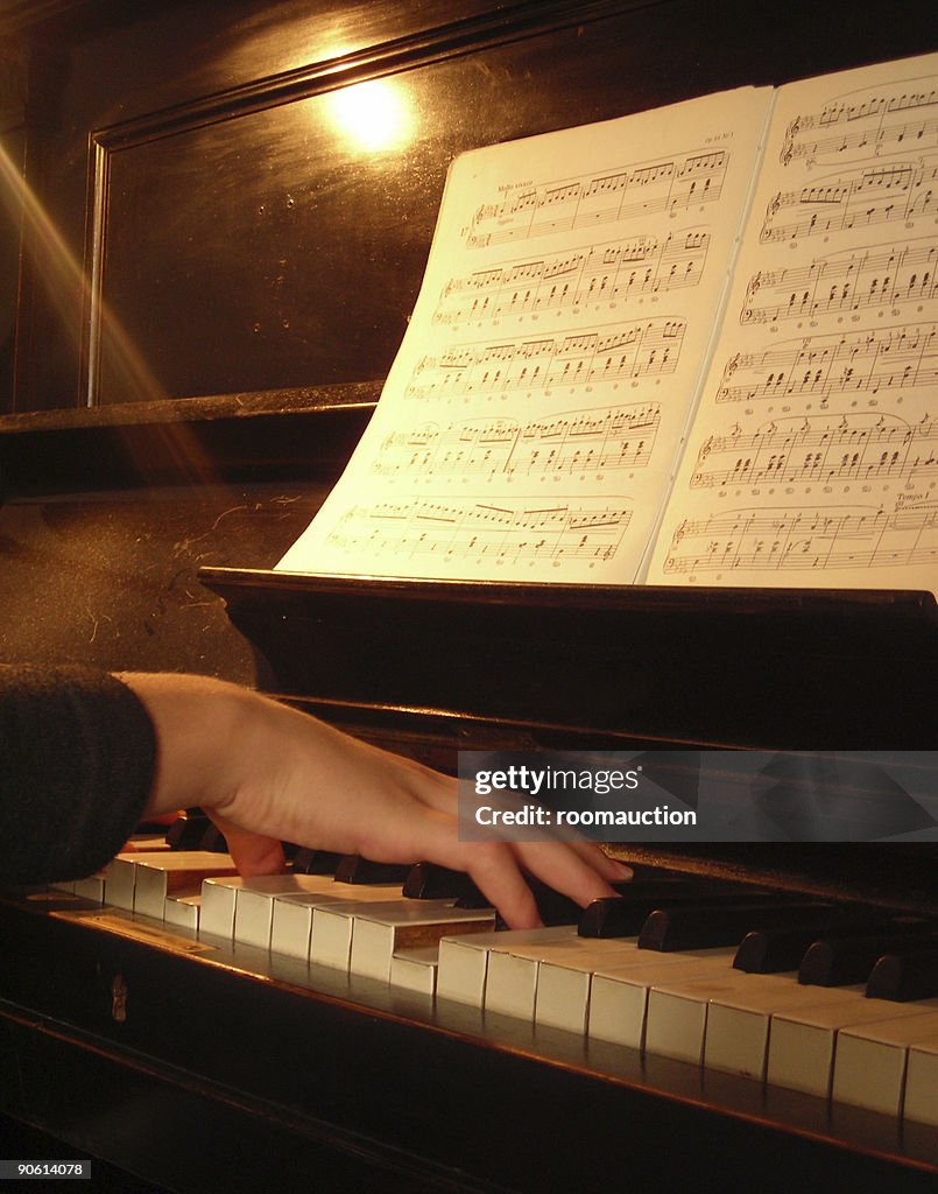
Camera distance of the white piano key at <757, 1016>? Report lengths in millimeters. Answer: 688
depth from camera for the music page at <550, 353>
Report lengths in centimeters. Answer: 102.6
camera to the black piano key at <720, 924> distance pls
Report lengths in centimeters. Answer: 78.8
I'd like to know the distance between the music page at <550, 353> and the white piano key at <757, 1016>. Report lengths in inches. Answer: 16.8
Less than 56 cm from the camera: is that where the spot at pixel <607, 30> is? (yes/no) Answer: no
